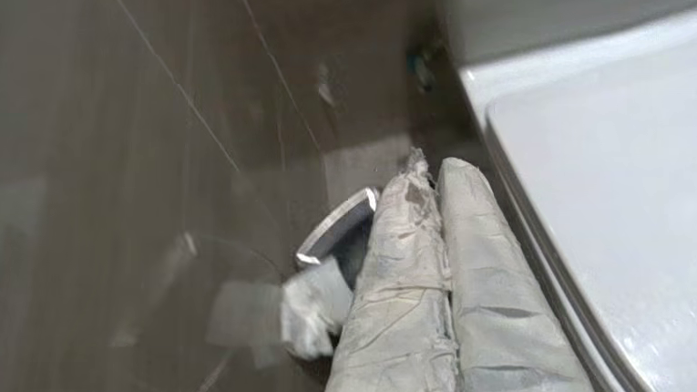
Now determine: pixel (560, 146) or pixel (593, 266), which is farther from the camera? Pixel (560, 146).
How far into the scene is pixel (556, 225), counting from the camera, in cm? A rough figure will do. Don't use digits. Fifty-seven centimetres.
depth of pixel (620, 54)
Give it in cm. A rough figure will do. Don't use digits. Sixty-nine centimetres.
